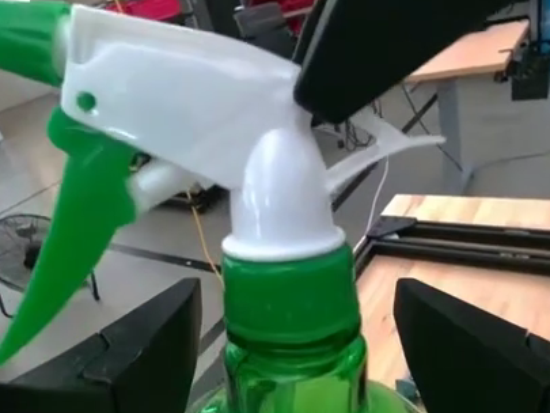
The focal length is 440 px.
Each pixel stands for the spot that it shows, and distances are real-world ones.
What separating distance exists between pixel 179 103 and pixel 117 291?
8.405 ft

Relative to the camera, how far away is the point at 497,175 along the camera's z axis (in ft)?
7.939

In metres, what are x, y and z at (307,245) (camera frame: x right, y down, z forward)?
(0.006, 0.008, 0.087)

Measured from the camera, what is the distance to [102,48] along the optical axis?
78mm

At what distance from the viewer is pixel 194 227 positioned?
2921 mm

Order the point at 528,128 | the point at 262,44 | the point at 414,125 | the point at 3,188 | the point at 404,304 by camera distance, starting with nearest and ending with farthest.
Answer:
the point at 404,304 → the point at 528,128 → the point at 414,125 → the point at 262,44 → the point at 3,188

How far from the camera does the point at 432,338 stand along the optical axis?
8.7 centimetres

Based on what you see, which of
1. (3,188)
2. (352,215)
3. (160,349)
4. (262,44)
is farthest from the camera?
(3,188)

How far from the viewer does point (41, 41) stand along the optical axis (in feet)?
0.250

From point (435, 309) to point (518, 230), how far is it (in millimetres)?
588

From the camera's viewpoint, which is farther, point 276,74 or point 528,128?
point 528,128

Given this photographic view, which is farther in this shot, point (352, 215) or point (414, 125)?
point (414, 125)

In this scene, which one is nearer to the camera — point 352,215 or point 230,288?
point 230,288

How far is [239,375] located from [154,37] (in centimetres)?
6.8

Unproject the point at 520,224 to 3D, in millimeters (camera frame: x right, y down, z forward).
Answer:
(345, 26, 624)

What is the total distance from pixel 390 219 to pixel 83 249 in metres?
0.652

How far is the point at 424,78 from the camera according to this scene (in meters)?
1.813

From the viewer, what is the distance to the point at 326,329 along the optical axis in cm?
8.7

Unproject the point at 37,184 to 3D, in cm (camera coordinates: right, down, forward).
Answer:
(-236.2, -22.3, 428.7)

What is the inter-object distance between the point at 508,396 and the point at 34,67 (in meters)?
0.096

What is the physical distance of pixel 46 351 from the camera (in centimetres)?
209.9

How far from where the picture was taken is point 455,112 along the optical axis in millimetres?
2162

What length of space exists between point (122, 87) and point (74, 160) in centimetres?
1.8
